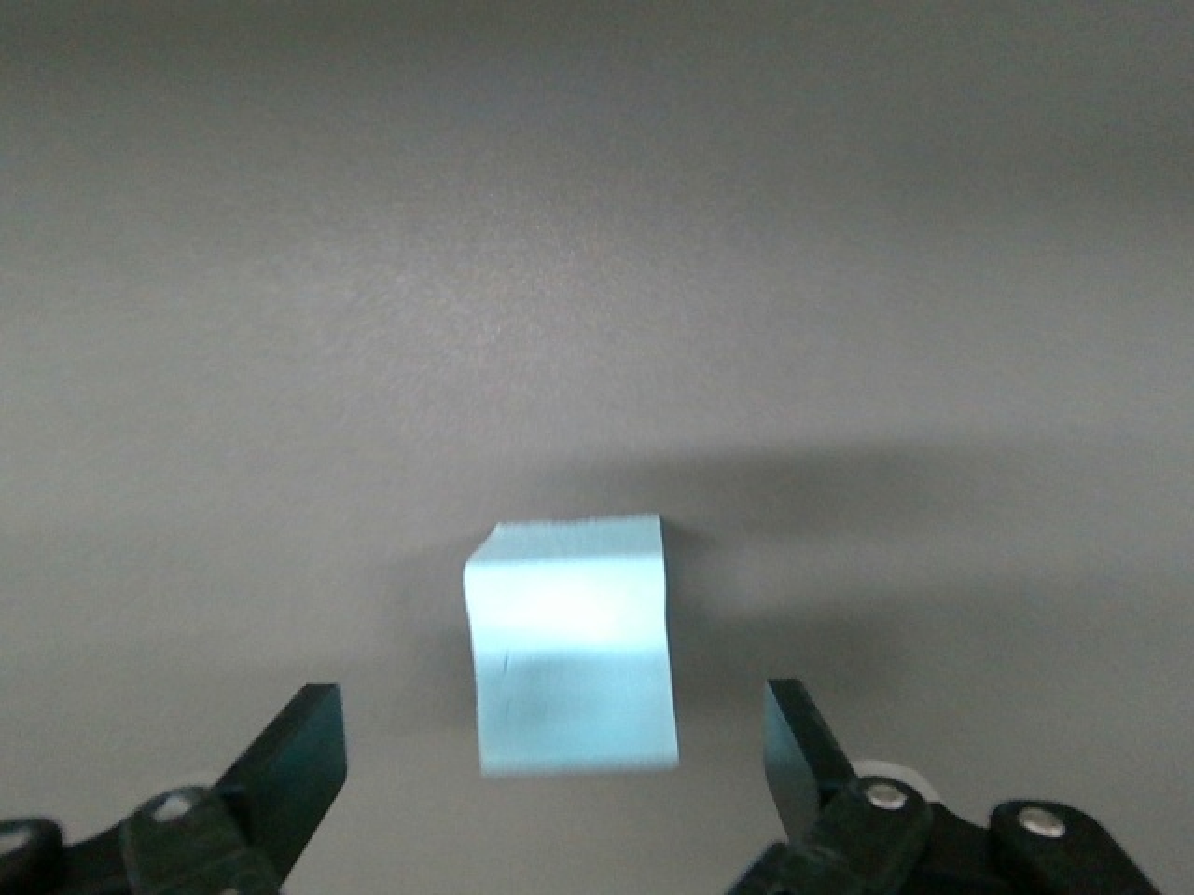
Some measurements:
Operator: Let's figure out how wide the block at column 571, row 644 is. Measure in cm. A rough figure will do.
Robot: Close to 6 cm.
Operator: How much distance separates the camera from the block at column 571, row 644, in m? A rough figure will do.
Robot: I'd say 0.20 m.
